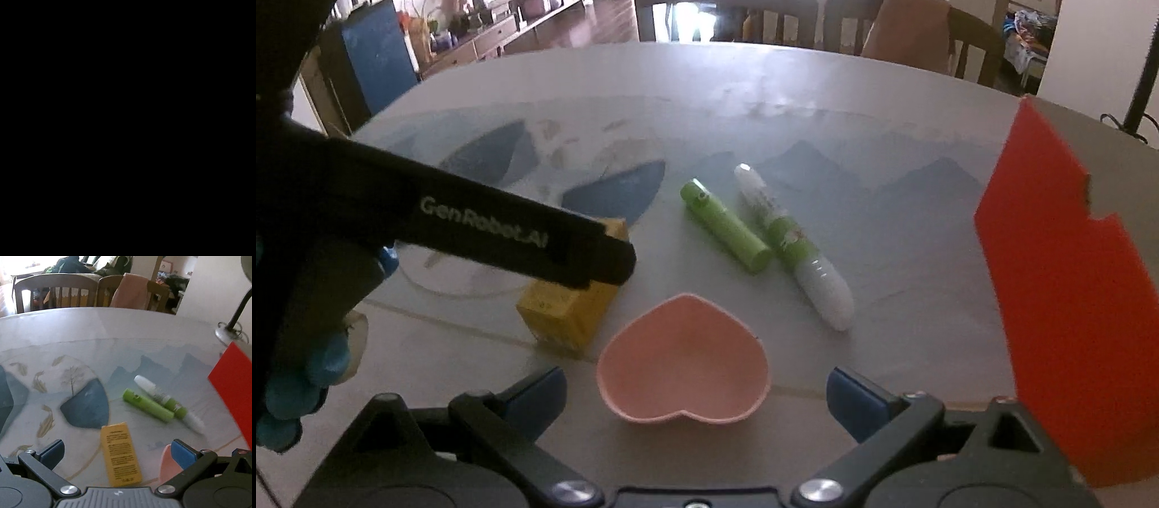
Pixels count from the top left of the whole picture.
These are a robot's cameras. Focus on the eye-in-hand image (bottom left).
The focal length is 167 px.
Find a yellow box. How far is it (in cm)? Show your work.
Pixel: (122, 453)
Opposite edges: (104, 458), (135, 452)
Size in the image = √((135 − 104)² + (458 − 452)²) = 32 px
Actual size ≈ 3.3 cm
Distance from the camera = focal length × actual size ÷ size in the image = 167 × 3.3 ÷ 32 = 17.2 cm
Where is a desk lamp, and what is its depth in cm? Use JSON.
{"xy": [231, 328], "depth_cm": 49.6}
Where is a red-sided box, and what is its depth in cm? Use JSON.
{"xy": [251, 399], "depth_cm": 22.4}
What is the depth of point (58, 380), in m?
0.245
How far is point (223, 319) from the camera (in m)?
0.688
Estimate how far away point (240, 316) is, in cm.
58.5
